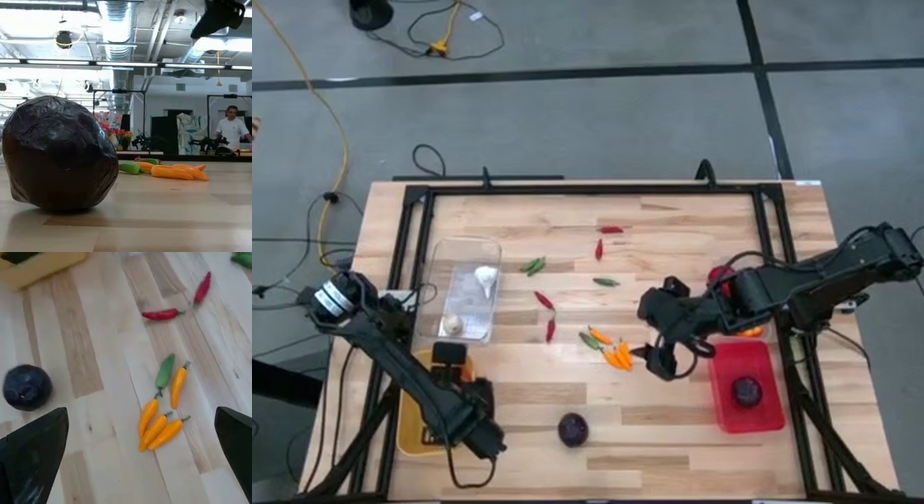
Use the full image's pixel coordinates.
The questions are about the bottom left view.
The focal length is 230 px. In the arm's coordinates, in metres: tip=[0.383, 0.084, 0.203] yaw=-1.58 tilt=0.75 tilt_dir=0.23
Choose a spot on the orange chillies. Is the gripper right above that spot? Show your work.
Orange chillies: pixel (160, 420)
Going straight down, the gripper lands at: (163, 448)
Gap right in the image ≈ 0.000 m
Gap up in the image ≈ 0.036 m
Image right, in the arm's axes = (cos(yaw), sin(yaw)) = (cos(-1.58), sin(-1.58)) = (-0.009, -1.000)
Image up, in the arm's axes = (-sin(yaw), cos(yaw)) = (1.000, -0.009)
Move = gap right × image right + gap up × image up = 0.000 × (-0.009, -1.000) + 0.036 × (1.000, -0.009) = (0.036, 0.000) m
Goal = tip + move = (0.383, 0.084) + (0.036, 0.000) = (0.419, 0.084) m
Length of the move = √(0.036² + 0.000²) = 0.036 m
Lined up (within 0.02 m)? 0.036 ≥ 0.02, so no
